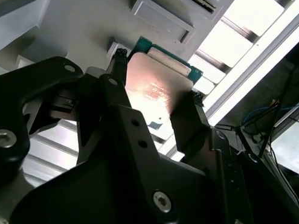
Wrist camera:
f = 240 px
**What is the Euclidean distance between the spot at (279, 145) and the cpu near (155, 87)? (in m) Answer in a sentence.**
The segment joining the spot at (279, 145) and the cpu near (155, 87) has a length of 1.340 m.

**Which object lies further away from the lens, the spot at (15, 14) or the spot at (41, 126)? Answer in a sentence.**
Out of the spot at (15, 14) and the spot at (41, 126), the one further from the camera is the spot at (15, 14).

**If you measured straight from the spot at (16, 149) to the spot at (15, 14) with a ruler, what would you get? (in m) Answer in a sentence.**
The spot at (16, 149) and the spot at (15, 14) are 0.132 m apart.

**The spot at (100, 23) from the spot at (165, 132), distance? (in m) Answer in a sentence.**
The spot at (100, 23) and the spot at (165, 132) sit about 0.153 m from each other.

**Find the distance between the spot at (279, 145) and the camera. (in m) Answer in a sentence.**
From the lens, the spot at (279, 145) is about 1.289 m away.

